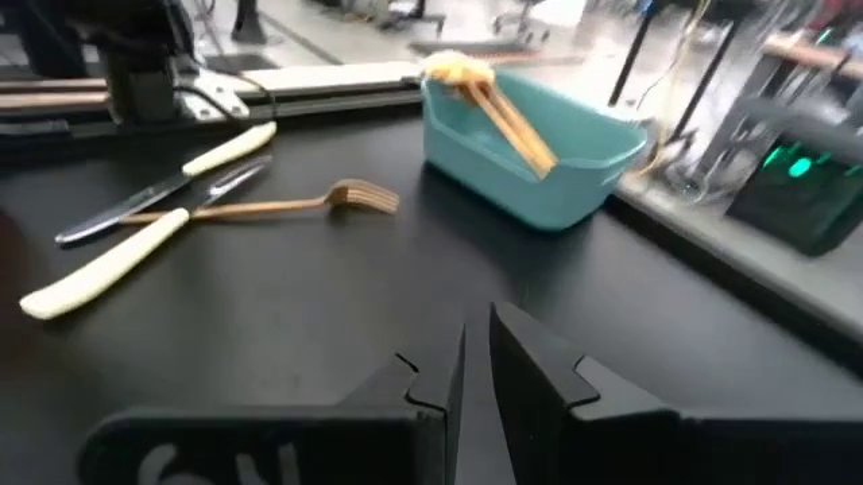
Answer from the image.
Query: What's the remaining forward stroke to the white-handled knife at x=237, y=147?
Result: The white-handled knife at x=237, y=147 is 319 millimeters ahead.
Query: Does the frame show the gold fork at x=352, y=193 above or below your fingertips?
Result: The gold fork at x=352, y=193 appears above the fingertips in the frame.
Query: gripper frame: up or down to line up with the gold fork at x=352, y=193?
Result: The gripper should go down.
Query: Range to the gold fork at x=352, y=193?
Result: 383 millimeters, roughly.
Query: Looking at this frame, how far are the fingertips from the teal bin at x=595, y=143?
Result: About 398 millimeters straight-line.
